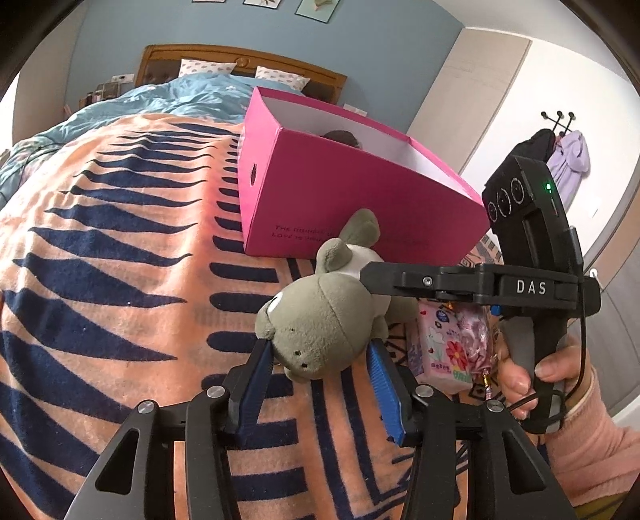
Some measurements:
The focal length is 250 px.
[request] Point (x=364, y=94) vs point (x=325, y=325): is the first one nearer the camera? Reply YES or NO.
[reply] NO.
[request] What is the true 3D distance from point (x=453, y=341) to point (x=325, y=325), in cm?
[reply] It's about 13.3cm.
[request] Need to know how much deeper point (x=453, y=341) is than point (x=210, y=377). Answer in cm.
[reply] Just about 6.0cm.
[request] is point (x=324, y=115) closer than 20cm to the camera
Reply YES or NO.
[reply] NO.
